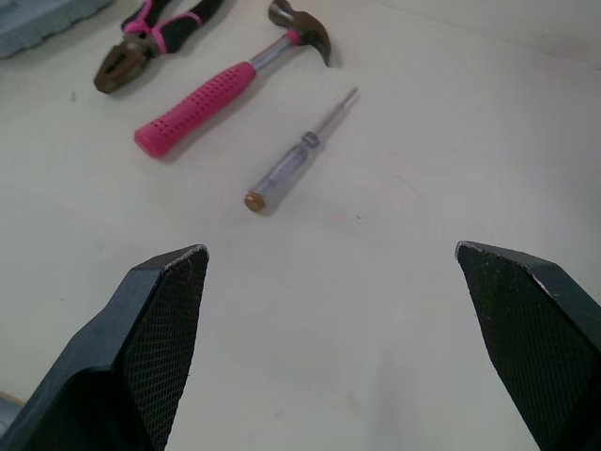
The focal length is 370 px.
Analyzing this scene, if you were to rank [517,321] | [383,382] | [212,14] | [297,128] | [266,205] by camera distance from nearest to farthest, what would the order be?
1. [517,321]
2. [383,382]
3. [266,205]
4. [297,128]
5. [212,14]

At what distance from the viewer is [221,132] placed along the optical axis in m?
0.250

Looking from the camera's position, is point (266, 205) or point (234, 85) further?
point (234, 85)

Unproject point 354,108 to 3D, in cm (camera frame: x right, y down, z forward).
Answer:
(3.8, -8.6, 26.8)

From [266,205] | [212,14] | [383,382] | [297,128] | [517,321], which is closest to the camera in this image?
[517,321]

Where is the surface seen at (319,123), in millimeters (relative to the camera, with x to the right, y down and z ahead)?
(12, -73, 259)

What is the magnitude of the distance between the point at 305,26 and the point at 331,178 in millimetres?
136

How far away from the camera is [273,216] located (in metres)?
0.223

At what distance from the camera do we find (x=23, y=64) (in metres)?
0.270

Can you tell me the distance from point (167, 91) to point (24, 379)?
0.648 ft

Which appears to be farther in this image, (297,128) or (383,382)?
(297,128)

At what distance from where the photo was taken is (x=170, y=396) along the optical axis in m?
0.072

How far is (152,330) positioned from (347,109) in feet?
0.770

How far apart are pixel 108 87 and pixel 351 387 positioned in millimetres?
251

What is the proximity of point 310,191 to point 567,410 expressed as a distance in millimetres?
184

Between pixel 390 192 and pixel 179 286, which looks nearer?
pixel 179 286

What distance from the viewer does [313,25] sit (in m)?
0.288

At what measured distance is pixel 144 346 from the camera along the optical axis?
0.062 meters

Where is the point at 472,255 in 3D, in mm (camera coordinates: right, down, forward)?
(44, 7, 94)

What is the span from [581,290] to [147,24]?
32.3 cm

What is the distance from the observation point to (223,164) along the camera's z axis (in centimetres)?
23.9

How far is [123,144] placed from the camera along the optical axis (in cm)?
24.2

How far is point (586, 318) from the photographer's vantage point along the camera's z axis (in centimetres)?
6.1
